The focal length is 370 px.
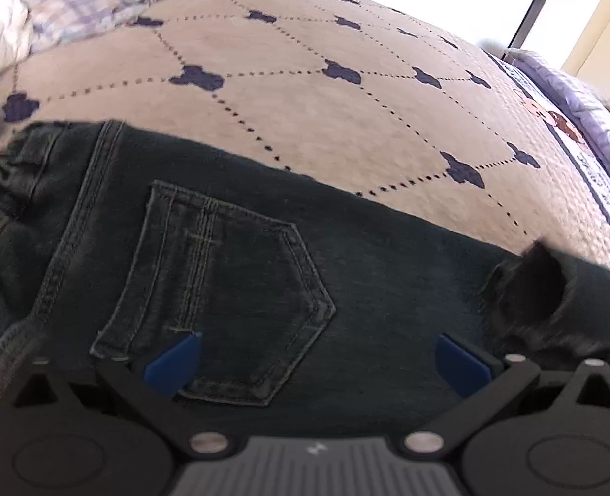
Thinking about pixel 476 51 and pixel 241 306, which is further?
pixel 476 51

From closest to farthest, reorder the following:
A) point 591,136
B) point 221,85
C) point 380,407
point 380,407 < point 221,85 < point 591,136

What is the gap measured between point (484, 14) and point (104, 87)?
166.6 cm

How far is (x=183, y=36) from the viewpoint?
1.419ft

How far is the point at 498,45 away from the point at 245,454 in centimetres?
189.4

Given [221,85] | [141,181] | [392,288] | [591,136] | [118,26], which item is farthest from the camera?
[591,136]

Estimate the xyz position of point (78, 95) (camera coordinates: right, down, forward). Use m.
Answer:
(-0.224, -0.149, 0.289)

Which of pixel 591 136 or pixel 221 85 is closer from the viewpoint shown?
pixel 221 85

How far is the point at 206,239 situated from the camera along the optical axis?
0.638 feet

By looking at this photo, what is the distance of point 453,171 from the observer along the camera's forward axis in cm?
37.4

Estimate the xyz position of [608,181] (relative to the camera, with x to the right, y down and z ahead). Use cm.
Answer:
(68.0, -15.1, 60.8)

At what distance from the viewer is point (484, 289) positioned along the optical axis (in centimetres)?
23.5

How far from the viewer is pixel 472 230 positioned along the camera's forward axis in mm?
312

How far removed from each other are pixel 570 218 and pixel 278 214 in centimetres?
43.0

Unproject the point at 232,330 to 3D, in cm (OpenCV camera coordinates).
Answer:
(-3.6, 4.0, 17.5)

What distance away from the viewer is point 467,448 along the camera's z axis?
5.6 centimetres

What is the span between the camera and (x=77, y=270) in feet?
0.52

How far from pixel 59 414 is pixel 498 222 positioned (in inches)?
14.93

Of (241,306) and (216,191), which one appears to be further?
(216,191)

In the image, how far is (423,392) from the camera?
17.5 cm

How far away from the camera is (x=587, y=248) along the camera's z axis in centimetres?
37.4

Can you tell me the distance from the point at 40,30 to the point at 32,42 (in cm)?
3.6

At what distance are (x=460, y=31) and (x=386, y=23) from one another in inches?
35.58
